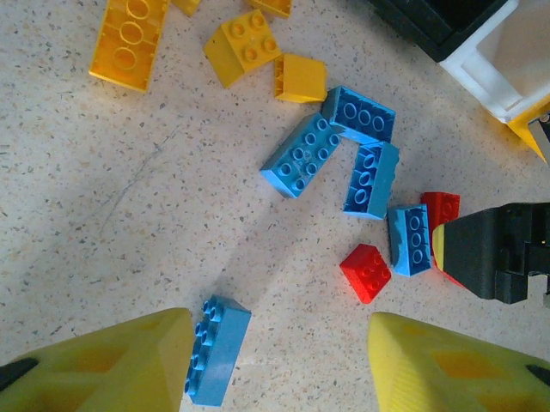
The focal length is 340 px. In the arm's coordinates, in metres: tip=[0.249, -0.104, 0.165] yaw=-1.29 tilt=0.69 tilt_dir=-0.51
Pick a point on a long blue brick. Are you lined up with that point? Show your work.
Long blue brick: pixel (298, 159)
Spot straight below the gripper: (166, 253)
Offset right in the image: about 0.090 m
Offset up in the image: about 0.067 m
Image right, in the arm's axes = (cos(yaw), sin(yaw)) = (cos(-1.29), sin(-1.29)) = (0.277, -0.961)
Image up, in the arm's axes = (-sin(yaw), cos(yaw)) = (0.961, 0.277)
Move = offset right * image right + offset up * image up = 0.090 * (0.277, -0.961) + 0.067 * (0.961, 0.277) = (0.089, -0.068) m
New position = tip + move = (0.249, -0.104) + (0.089, -0.068) = (0.338, -0.172) m
Distance to move = sqrt(0.089^2 + (-0.068)^2) = 0.112 m
Lined up (within 0.02 m)? 0.112 >= 0.02, so no
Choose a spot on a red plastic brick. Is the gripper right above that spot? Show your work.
Red plastic brick: pixel (365, 269)
Spot straight below the gripper: (166, 253)
Offset right in the image: about 0.160 m
Offset up in the image: about -0.023 m
Image right, in the arm's axes = (cos(yaw), sin(yaw)) = (cos(-1.29), sin(-1.29)) = (0.277, -0.961)
Image up, in the arm's axes = (-sin(yaw), cos(yaw)) = (0.961, 0.277)
Move = offset right * image right + offset up * image up = 0.160 * (0.277, -0.961) + (-0.023) * (0.961, 0.277) = (0.022, -0.160) m
New position = tip + move = (0.249, -0.104) + (0.022, -0.160) = (0.271, -0.264) m
Distance to move = sqrt(0.022^2 + (-0.160)^2) = 0.162 m
Lined up (within 0.02 m)? 0.162 >= 0.02, so no
